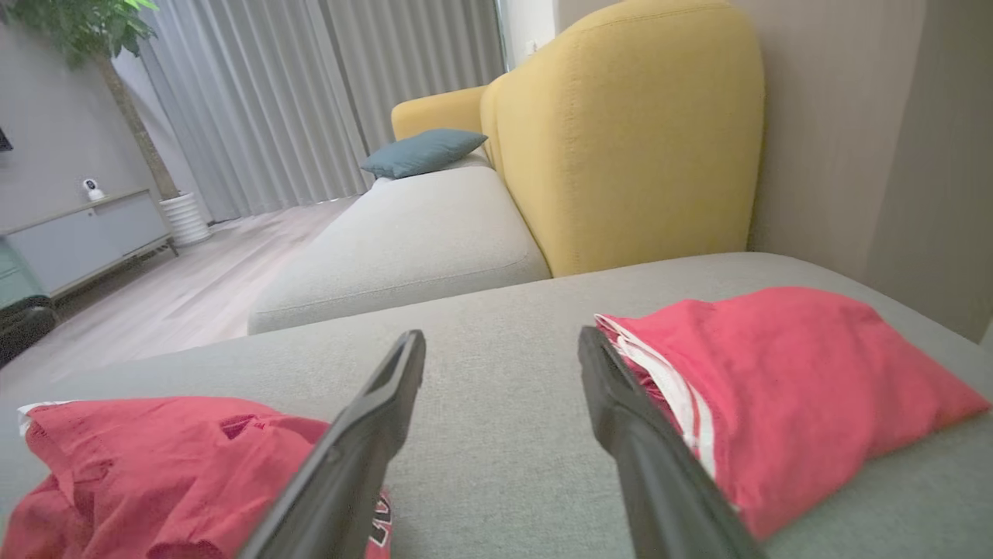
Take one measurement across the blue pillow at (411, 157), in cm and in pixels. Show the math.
Actual span ≈ 53.8 cm
Opposite edges: (371, 172), (479, 134)
Span in pixels = √((479 - 371)² + (172 - 134)²) = 114 px
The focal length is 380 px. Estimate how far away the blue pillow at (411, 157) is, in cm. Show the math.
Distance = focal length · actual span / span in pixels = 380 · 53.8 / 114 = 179.3 cm
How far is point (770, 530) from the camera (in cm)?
18.2
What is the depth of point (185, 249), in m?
2.913
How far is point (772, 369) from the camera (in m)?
0.245
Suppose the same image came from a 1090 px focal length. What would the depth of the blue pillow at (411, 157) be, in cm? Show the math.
Distance = focal length · actual span / span in pixels = 1090 · 53.8 / 114 = 514.4 cm
